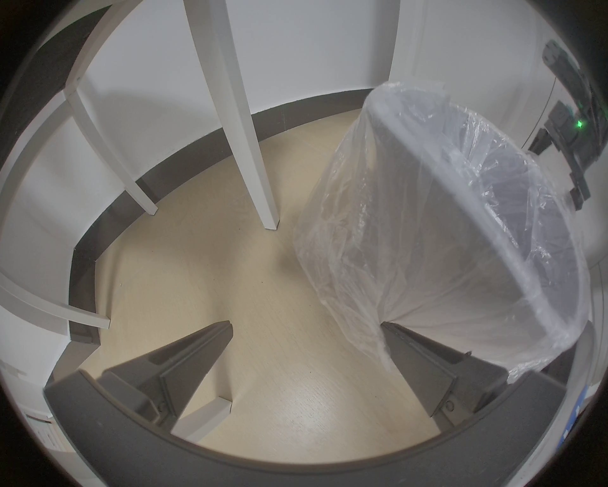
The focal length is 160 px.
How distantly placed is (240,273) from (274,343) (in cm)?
13.2

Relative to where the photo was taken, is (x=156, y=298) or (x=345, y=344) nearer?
(x=345, y=344)

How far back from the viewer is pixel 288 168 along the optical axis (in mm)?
384

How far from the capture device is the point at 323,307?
0.816ft

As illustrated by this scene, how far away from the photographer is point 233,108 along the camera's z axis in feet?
0.393

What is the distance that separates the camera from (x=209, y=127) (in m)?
0.348

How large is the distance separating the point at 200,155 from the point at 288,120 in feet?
1.009

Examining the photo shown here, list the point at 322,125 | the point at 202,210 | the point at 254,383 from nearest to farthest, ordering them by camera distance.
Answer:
the point at 254,383 < the point at 202,210 < the point at 322,125

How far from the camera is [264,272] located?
0.916 feet

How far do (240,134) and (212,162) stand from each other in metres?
0.366

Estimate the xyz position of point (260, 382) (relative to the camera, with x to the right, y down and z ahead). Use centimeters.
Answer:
(-6.6, 21.2, 19.9)

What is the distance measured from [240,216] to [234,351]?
25.7 centimetres

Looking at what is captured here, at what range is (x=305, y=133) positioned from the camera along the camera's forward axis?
46.6 centimetres

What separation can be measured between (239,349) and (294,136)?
56.2cm

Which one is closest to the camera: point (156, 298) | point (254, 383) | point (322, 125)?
point (254, 383)

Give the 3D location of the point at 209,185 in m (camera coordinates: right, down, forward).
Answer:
(-0.248, -0.154, 0.379)

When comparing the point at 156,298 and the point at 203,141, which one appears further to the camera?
the point at 203,141

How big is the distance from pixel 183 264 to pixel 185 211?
14.9cm

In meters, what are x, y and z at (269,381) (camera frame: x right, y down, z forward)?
(-0.052, 0.209, 0.200)

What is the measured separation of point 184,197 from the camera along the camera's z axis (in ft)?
1.223

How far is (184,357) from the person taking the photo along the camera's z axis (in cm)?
4.8

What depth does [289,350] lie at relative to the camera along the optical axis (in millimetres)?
222

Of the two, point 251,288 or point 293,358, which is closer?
point 293,358
